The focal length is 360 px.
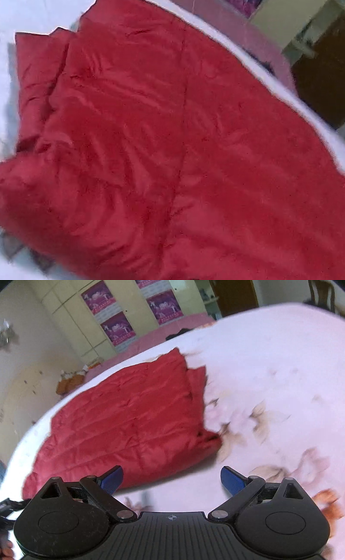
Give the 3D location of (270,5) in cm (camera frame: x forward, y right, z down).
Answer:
(224.9, 70.2, -92.1)

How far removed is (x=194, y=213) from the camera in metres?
0.181

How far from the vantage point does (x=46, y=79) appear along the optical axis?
0.206m

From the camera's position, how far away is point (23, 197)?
0.418ft

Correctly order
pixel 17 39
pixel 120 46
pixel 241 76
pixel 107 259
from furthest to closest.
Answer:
pixel 241 76
pixel 120 46
pixel 17 39
pixel 107 259

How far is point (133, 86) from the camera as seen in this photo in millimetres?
228

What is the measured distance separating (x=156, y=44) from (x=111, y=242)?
0.703ft

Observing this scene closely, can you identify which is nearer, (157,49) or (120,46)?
(120,46)

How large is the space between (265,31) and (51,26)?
229.6 cm

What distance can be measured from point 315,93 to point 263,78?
2778 millimetres

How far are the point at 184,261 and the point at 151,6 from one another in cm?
28.0

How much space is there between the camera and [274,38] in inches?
93.92

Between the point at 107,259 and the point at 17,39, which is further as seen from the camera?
the point at 17,39

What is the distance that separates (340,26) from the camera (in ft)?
8.660

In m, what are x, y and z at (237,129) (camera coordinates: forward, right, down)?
(0.283, 0.053, -0.009)

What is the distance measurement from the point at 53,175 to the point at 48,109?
0.058 meters

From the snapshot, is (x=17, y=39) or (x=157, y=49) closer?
(x=17, y=39)

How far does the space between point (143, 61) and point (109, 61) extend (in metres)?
0.038

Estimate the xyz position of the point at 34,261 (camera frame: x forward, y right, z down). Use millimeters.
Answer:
(154, -65, 58)

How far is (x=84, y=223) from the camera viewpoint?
13.6 centimetres

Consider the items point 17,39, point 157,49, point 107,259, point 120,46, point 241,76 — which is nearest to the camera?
point 107,259

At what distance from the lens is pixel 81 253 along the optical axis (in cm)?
13.7

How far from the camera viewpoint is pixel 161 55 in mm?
299
